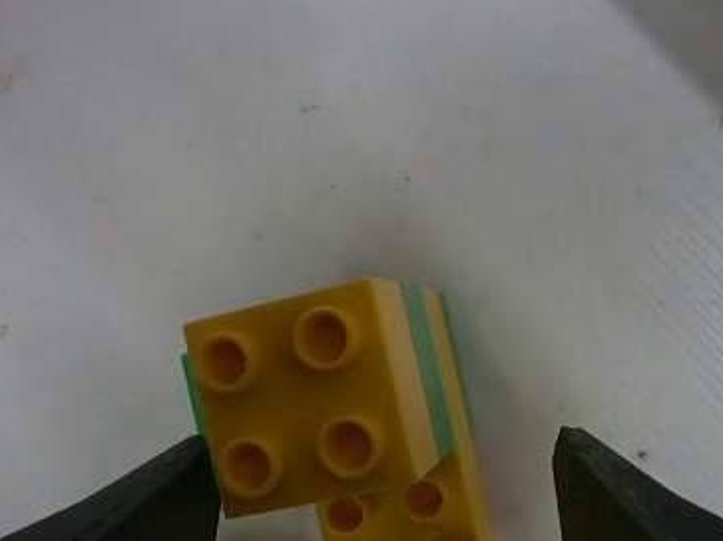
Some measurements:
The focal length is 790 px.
[request] Would you say the yellow brick @ (315,408) is wider than 7 centimetres?
A. Yes
B. No
[reply] B. No
